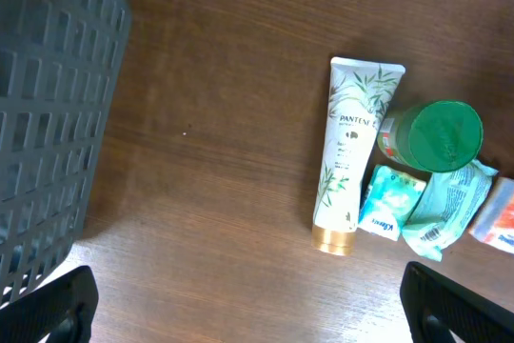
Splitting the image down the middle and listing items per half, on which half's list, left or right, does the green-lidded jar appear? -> right
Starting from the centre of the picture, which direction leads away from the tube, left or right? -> left
